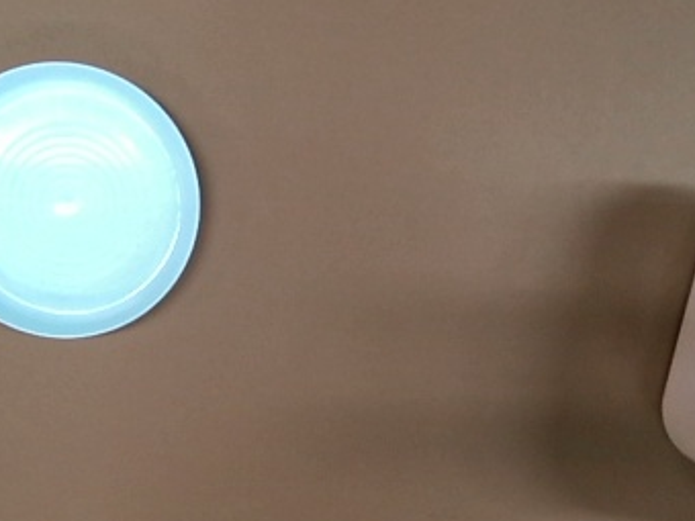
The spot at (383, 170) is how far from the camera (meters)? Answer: 0.579 m
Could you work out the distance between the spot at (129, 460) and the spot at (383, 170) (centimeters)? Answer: 28.0 cm
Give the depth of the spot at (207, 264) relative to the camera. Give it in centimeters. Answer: 56.4 cm
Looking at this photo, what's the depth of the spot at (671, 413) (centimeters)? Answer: 59.3 cm
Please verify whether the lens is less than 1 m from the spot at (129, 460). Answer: Yes
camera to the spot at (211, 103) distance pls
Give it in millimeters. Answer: 558 mm
